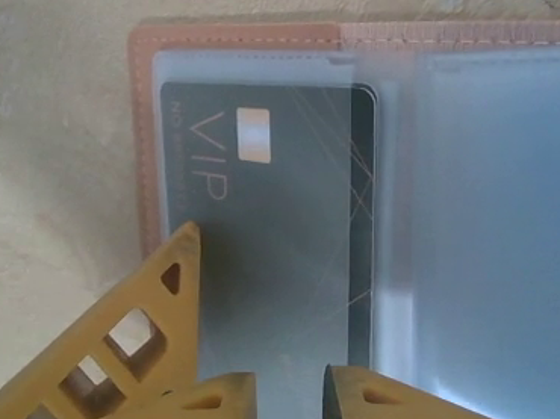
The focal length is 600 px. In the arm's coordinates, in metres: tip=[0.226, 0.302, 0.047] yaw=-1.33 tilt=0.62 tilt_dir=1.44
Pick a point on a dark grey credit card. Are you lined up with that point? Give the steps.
Dark grey credit card: pixel (268, 165)
Going straight down, the gripper lands at: (373, 324)
Offset right in the picture: about -0.026 m
Offset up in the picture: about 0.028 m
Picture right, in the arm's axes = (cos(yaw), sin(yaw)) = (cos(-1.33), sin(-1.33)) = (0.238, -0.971)
Picture up, in the arm's axes = (-sin(yaw), cos(yaw)) = (0.971, 0.238)
Move = offset right * picture right + offset up * picture up = -0.026 * (0.238, -0.971) + 0.028 * (0.971, 0.238) = (0.021, 0.032) m
Goal = tip + move = (0.226, 0.302) + (0.021, 0.032) = (0.247, 0.334) m
Distance to move = sqrt(0.021^2 + 0.032^2) = 0.038 m
Lined up (within 0.02 m)? 0.038 >= 0.02, so no
